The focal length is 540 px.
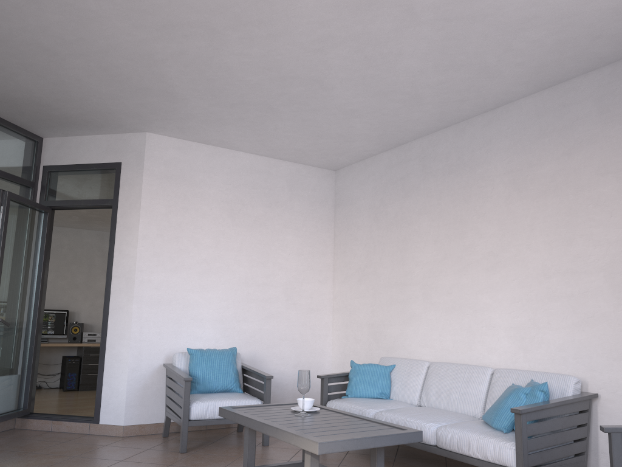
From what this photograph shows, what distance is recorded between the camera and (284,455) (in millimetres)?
4362

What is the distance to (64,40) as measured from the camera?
3635mm

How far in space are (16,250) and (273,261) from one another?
250cm

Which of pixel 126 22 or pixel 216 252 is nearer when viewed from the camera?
pixel 126 22

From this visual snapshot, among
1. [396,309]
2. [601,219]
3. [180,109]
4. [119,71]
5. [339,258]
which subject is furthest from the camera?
[339,258]

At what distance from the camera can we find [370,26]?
3.37 metres

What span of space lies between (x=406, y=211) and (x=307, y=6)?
2.67 metres

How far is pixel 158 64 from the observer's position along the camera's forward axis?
13.0ft

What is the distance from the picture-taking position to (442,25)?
11.0ft

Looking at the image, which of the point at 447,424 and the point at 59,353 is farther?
the point at 59,353

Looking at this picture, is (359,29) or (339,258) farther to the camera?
(339,258)

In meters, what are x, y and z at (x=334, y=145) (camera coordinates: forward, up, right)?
(5.64, 0.92, 0.25)

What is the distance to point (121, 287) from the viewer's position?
5.15 meters

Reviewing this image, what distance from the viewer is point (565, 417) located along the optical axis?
11.0ft

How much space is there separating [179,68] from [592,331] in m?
3.47

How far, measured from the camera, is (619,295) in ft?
11.6

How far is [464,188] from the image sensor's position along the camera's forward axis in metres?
4.79

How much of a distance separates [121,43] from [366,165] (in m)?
3.10

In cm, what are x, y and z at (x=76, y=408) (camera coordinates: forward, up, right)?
(700, -227, -304)

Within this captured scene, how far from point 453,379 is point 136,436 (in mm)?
2901

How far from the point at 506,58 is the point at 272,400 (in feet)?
13.1

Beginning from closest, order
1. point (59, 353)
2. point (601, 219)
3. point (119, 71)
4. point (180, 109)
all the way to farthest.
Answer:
point (601, 219) < point (119, 71) < point (180, 109) < point (59, 353)

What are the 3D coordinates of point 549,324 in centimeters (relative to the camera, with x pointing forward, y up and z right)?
(395, -67, 175)
